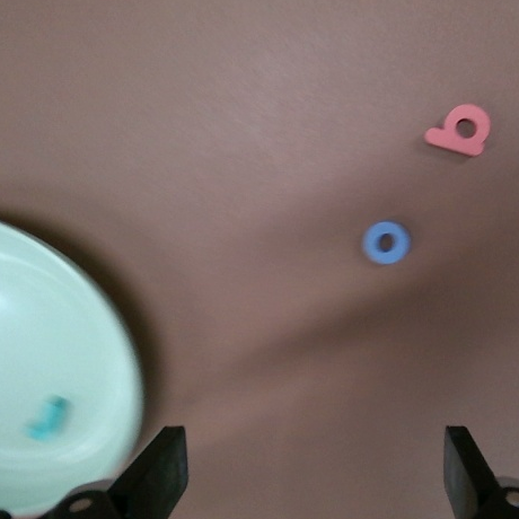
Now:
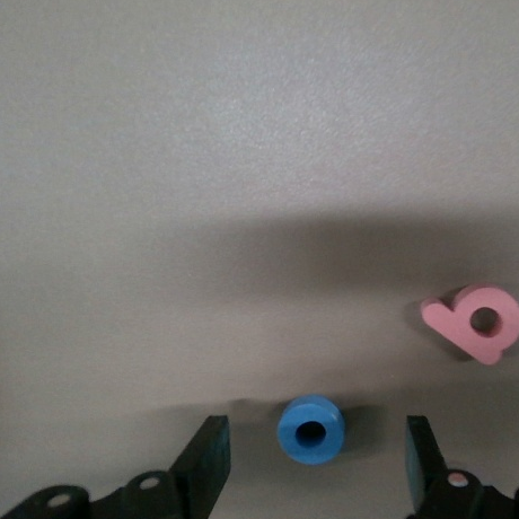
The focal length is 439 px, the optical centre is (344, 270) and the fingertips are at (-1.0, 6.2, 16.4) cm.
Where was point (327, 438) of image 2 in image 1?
[399, 242]
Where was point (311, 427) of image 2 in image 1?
[386, 237]
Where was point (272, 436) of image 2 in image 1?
[362, 257]
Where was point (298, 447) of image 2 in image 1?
[380, 254]
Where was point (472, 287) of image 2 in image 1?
[450, 110]
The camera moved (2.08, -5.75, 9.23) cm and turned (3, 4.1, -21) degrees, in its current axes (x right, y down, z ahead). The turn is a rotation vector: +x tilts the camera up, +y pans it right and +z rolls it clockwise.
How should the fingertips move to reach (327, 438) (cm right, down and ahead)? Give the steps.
In image 1: (399, 242)
Lens distortion: small
Corrected for the turn = (399, 242) rotated by (-3, -4.1, 21) degrees = (370, 280)
Shift in y = 280 - 438 = -158 px
Pixels from centre = 280 - 270 = 10 px
Depth = (focal length × move down - pixels from centre × move ahead) / shift = (439 × (-5.75) - 10 × 9.23) / (-158) = (-2524.25 - 92.3) / (-158) = -2616.55 / (-158) = 16.6 cm
Right of the camera = (x - centre x) × depth / focal length = (327 - 344) × 16.6 / 439 = -0.6 cm
Down from the camera = (y - centre y) × depth / focal length = (438 - 270) × 16.6 / 439 = 6.4 cm
Offset = (right, down, depth) - fingertips = (-0.6, 6.4, 16.6) - (-1.0, 6.2, 16.4) = (0.4, 0.2, 0.2) cm
Would the fingertips close on that exact spot? yes
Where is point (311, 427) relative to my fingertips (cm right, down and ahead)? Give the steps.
In image 1: (386, 237)
Lens distortion: small
Corrected for the turn = (386, 237) rotated by (-3, -4.1, 21) degrees = (360, 271)
Shift in y = 271 - 427 = -156 px
Pixels from centre = 271 - 270 = 1 px
Depth = (focal length × move down - pixels from centre × move ahead) / shift = (439 × (-5.75) - 1 × 9.23) / (-156) = (-2524.25 - 9.23) / (-156) = -2533.48 / (-156) = 16.2 cm
Right of the camera = (x - centre x) × depth / focal length = (311 - 344) × 16.2 / 439 = -1.2 cm
Down from the camera = (y - centre y) × depth / focal length = (427 - 270) × 16.2 / 439 = 5.8 cm
Offset = (right, down, depth) - fingertips = (-1.2, 5.8, 16.2) - (-1.0, 6.2, 16.4) = (-0.2, -0.4, -0.2) cm
Would the fingertips close on that exact spot? yes
